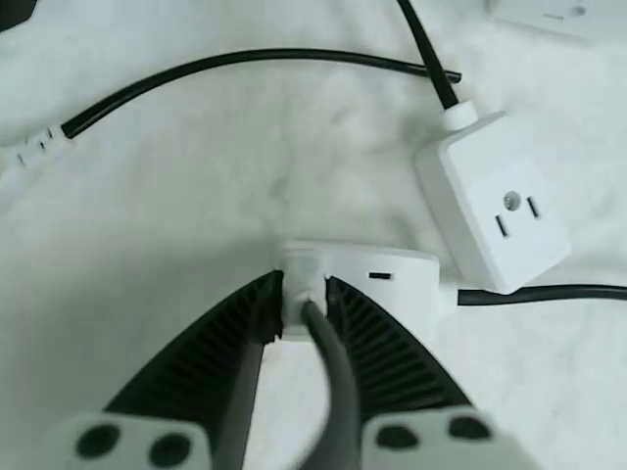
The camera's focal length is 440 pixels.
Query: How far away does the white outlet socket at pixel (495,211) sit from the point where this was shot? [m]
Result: Somewhere near 0.143 m.
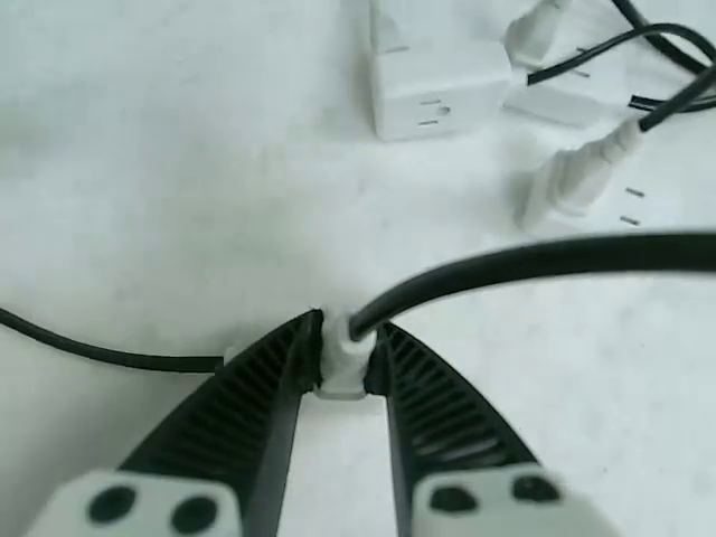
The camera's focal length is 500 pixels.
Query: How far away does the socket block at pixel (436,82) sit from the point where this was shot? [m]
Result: Somewhere near 0.177 m.
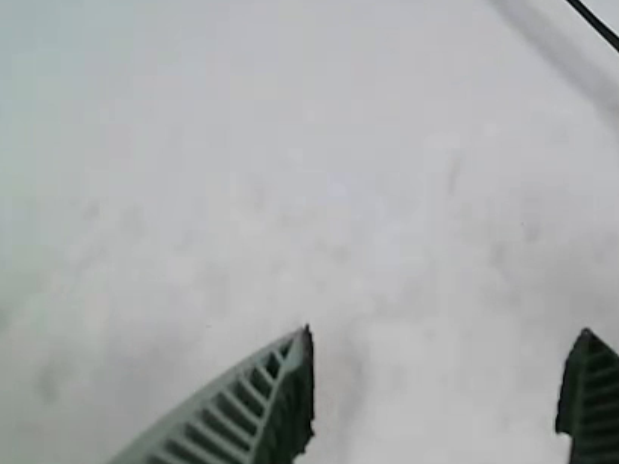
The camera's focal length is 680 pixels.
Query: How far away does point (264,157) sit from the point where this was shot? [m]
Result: Somewhere near 0.245 m.
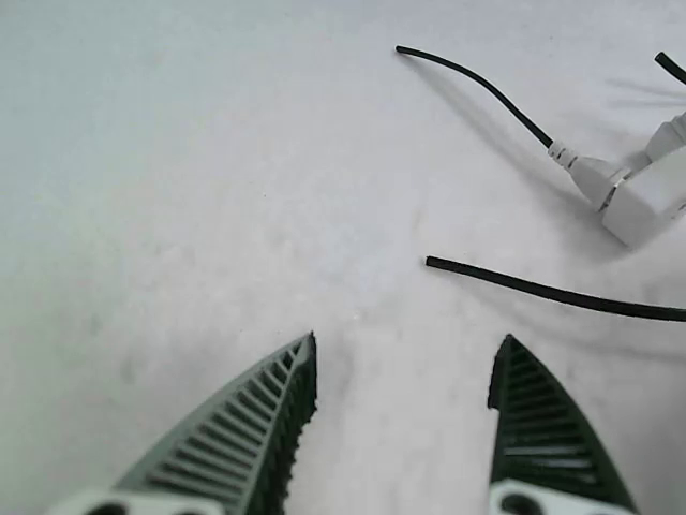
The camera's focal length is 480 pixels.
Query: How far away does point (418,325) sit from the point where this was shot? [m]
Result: Somewhere near 0.203 m.
